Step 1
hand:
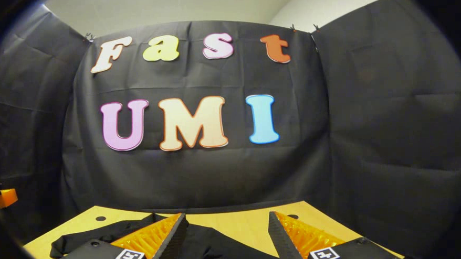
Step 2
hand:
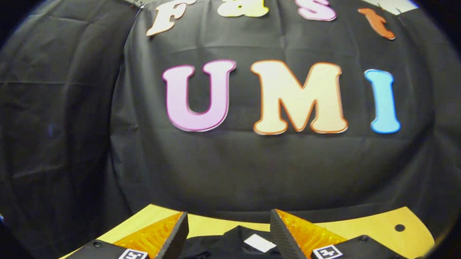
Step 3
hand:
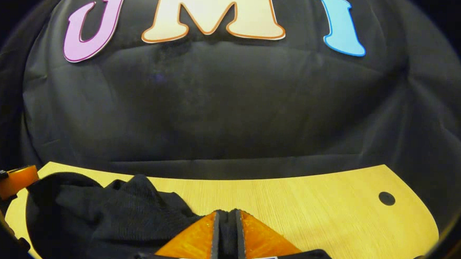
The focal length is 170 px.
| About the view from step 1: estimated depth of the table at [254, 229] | 50.8 cm. |
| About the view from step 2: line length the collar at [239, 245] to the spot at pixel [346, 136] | 53.8 cm. |
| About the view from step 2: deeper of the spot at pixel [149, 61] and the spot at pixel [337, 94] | The spot at pixel [149, 61]. |
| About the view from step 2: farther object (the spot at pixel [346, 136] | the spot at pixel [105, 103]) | The spot at pixel [105, 103]. |
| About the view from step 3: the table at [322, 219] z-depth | 21.2 cm. |
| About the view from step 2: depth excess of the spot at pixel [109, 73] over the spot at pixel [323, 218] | 12.2 cm. |
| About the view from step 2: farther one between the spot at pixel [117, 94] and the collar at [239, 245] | The spot at pixel [117, 94]. |
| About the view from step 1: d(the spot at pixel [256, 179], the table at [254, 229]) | 37.1 cm. |
